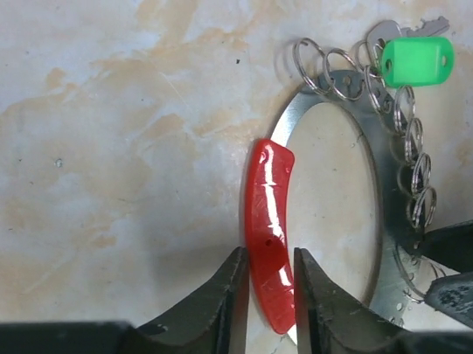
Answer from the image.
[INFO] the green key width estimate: 21 millimeters
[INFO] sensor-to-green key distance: 172 millimeters
